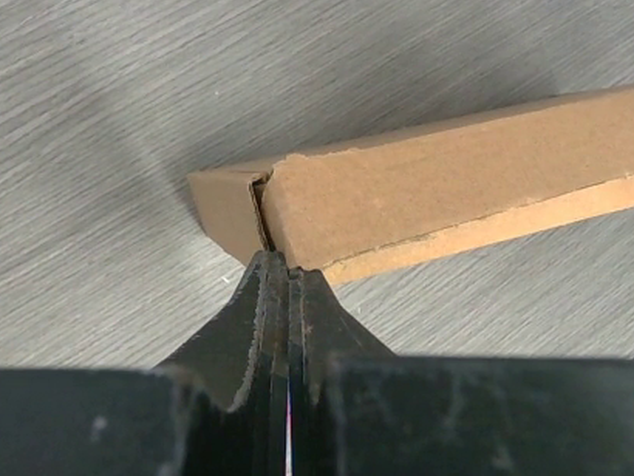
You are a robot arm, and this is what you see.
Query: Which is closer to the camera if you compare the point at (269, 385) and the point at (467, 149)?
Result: the point at (269, 385)
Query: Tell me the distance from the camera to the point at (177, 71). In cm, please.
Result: 26.2cm
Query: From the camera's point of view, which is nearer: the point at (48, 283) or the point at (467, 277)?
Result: the point at (48, 283)
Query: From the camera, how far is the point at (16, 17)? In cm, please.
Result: 23.8cm
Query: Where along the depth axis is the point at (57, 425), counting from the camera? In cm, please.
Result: 3.3cm
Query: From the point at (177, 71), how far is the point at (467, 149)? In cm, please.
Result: 15.3cm
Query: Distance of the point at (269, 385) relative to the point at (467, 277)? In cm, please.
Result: 25.9cm
